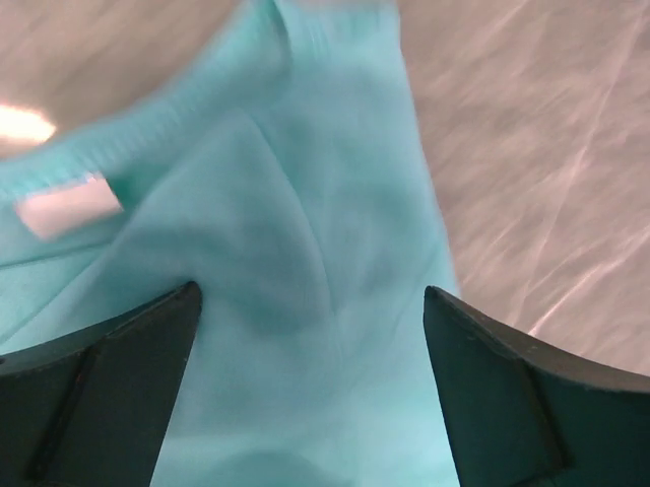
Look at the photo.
Input: in this photo, which way does the teal cloth @ (x=267, y=177) have to slide to end up at the white label @ (x=53, y=213): right or left? Format: JSON
Output: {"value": "left"}
Input: Does a forward translation of 0.02 metres carry the gripper's fingertips past the point level with the teal cloth @ (x=267, y=177)? Format: JSON
Output: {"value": false}
